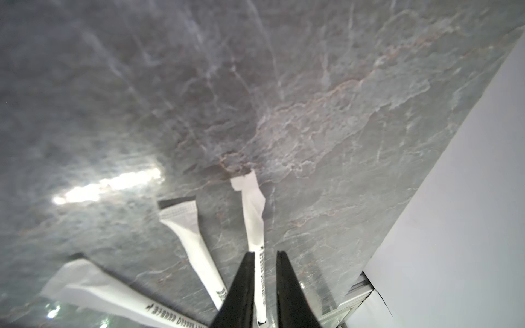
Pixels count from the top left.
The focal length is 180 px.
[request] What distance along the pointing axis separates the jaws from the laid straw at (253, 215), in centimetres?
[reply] roughly 0.7 centimetres
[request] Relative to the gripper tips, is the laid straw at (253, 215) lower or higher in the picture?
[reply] higher
